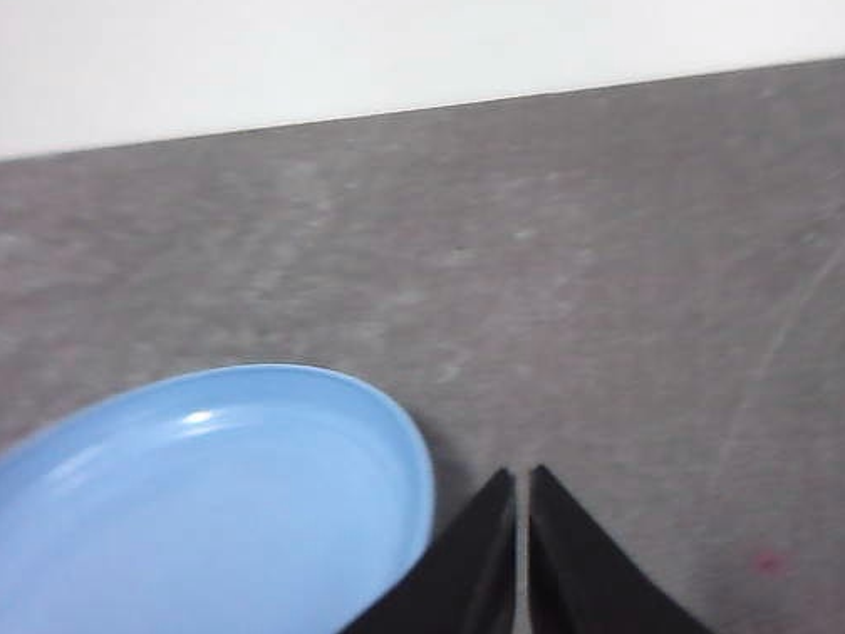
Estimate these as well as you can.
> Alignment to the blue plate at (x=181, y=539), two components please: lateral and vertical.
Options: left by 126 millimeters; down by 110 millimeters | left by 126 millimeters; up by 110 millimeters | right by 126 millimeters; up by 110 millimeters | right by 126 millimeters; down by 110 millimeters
left by 126 millimeters; down by 110 millimeters
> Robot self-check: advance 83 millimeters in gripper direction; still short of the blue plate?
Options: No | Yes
Yes
